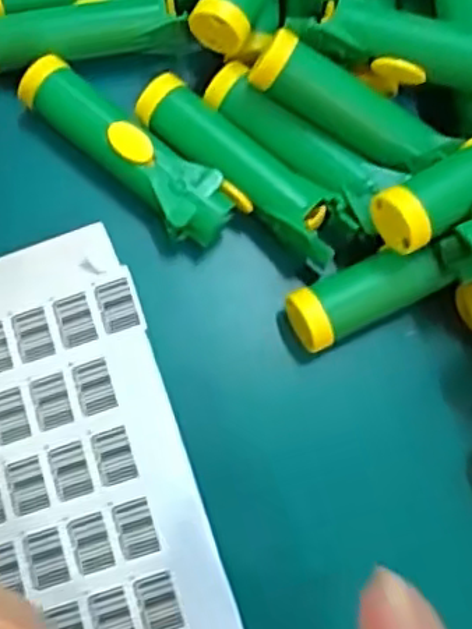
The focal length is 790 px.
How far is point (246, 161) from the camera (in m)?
0.247
